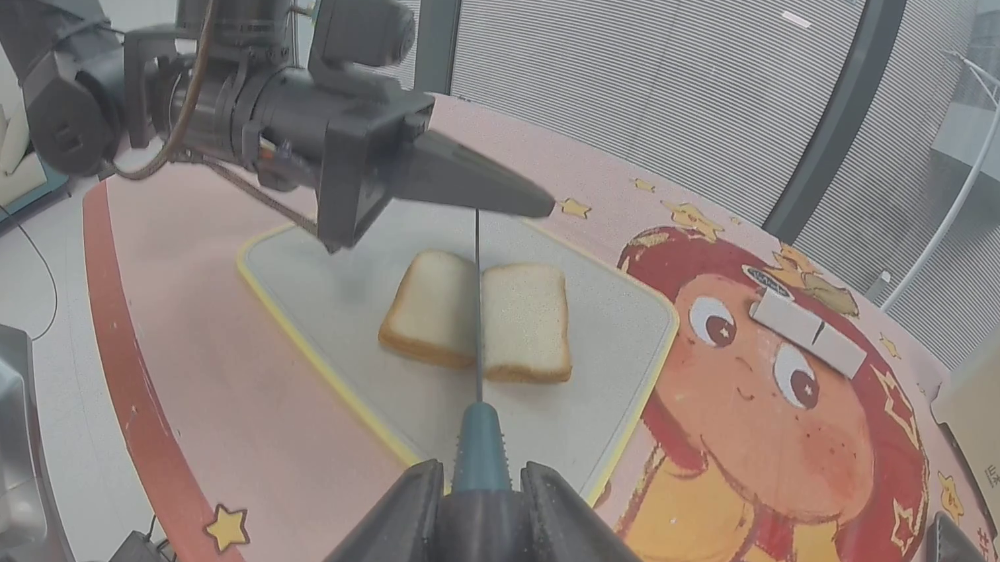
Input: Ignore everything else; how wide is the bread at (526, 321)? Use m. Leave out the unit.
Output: 0.047
